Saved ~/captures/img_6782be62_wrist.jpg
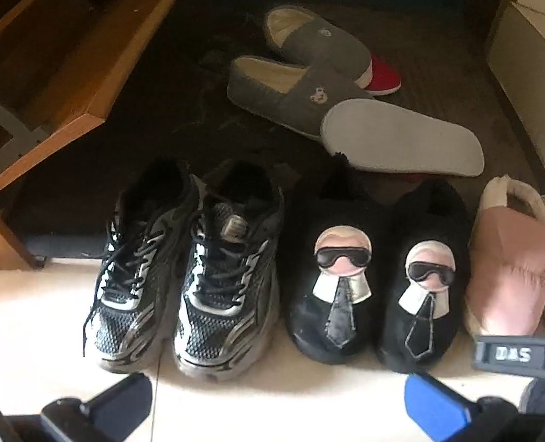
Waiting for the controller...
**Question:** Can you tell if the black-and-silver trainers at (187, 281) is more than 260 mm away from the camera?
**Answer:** Yes

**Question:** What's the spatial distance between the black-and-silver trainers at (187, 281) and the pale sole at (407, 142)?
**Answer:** 348 mm

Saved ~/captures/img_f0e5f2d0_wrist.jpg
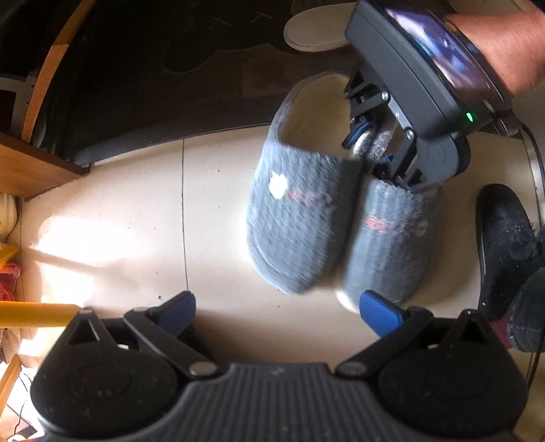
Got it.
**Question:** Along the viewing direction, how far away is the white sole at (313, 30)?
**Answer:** 295 mm

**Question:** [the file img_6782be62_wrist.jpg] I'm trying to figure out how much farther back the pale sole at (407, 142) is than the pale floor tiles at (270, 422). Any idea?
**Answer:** 163 mm

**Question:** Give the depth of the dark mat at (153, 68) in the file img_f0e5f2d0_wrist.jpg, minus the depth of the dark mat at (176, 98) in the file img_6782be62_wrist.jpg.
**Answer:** -304 mm

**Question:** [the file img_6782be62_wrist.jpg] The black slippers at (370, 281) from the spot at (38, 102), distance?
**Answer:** 427 mm

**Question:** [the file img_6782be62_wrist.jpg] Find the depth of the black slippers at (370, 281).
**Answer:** 370 mm

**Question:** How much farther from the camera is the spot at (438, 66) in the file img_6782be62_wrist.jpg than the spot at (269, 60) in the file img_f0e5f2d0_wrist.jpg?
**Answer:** 419 mm

